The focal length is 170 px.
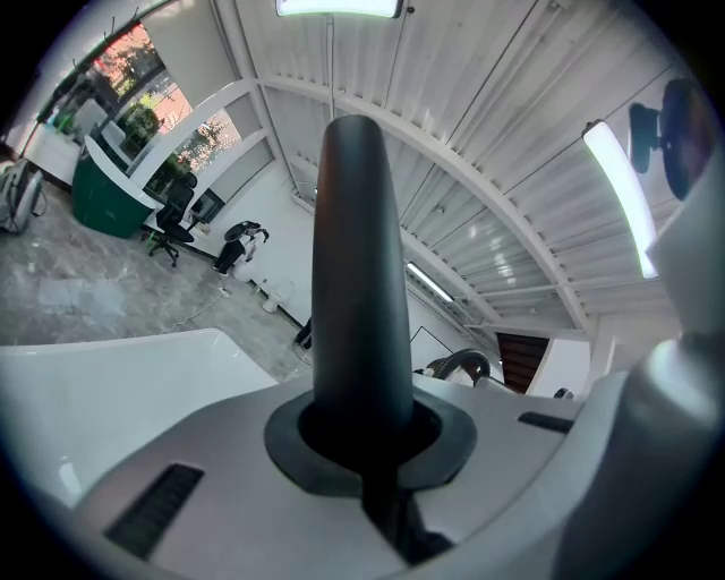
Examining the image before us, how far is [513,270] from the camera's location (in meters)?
1.86

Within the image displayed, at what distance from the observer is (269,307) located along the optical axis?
3.42m

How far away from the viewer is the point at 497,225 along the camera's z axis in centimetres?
158.7

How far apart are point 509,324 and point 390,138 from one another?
140.51 inches

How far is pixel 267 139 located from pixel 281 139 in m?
0.27

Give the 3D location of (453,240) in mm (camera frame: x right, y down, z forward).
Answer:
(1353, -654, 2327)

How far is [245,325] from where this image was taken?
2244mm

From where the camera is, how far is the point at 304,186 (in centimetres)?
380.1

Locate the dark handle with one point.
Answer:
[360, 272]

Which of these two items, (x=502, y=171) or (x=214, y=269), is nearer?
(x=502, y=171)

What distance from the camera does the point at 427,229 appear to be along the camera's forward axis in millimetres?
2542

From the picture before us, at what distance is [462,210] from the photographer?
1791mm

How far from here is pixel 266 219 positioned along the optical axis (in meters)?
3.92

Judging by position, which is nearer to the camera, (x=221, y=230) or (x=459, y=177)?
(x=459, y=177)

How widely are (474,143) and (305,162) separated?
10.218 feet

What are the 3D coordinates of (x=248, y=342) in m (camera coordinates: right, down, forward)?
(-1.520, 0.777, 1.963)

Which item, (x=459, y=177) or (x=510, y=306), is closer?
(x=459, y=177)

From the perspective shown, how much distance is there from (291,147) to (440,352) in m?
4.94
